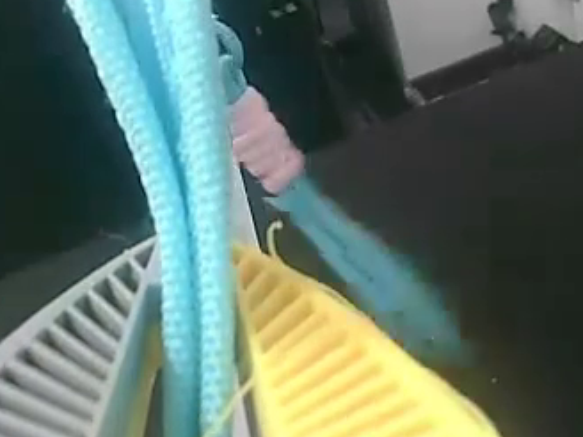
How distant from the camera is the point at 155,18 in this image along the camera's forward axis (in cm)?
11.7

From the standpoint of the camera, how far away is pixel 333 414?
0.100 metres

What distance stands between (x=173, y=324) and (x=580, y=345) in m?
0.279

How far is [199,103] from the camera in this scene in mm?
113

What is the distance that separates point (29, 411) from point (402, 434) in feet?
0.143

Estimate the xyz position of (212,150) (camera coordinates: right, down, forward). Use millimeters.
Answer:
(-11, -10, 113)

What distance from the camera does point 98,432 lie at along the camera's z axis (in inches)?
3.80

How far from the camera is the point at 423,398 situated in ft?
0.330

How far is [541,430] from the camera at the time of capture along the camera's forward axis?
0.328 meters

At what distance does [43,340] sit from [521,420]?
0.266m

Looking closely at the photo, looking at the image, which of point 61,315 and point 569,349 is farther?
point 569,349

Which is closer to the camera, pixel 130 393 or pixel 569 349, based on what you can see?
pixel 130 393

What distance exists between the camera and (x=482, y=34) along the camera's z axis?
1.895 meters

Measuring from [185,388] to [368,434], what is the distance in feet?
0.110

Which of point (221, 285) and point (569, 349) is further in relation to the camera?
point (569, 349)

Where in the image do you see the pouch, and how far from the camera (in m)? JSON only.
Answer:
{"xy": [175, 123], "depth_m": 0.116}

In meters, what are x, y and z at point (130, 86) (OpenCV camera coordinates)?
(-0.023, -0.019, 0.113)

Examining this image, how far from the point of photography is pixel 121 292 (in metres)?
0.118
